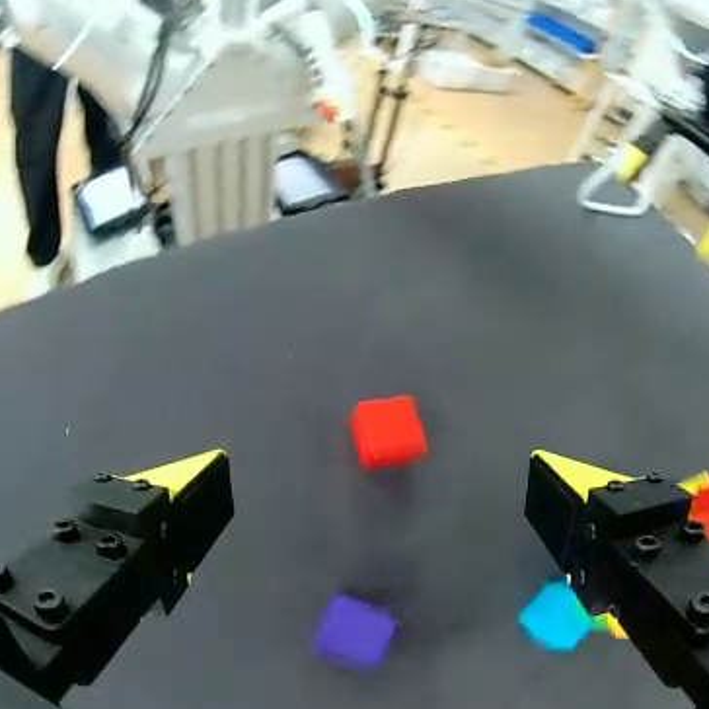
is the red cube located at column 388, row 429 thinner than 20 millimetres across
no
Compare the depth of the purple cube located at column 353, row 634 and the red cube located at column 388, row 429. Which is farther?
The red cube, by depth.
